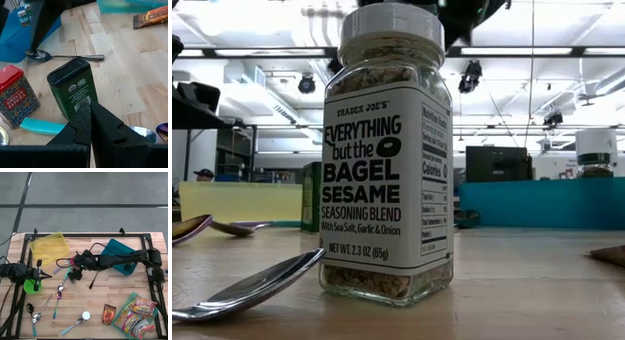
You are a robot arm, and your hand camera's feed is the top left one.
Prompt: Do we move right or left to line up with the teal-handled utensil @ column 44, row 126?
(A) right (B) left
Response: B

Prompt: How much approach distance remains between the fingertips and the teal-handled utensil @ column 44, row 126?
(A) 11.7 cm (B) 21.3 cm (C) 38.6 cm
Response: A

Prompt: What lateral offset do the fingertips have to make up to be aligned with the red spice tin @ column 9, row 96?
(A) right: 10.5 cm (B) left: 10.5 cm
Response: B

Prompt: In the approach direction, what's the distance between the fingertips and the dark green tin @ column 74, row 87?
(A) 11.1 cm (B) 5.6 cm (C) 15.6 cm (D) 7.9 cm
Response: A

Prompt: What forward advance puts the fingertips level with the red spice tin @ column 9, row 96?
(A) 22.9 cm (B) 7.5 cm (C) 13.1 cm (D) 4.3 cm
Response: C

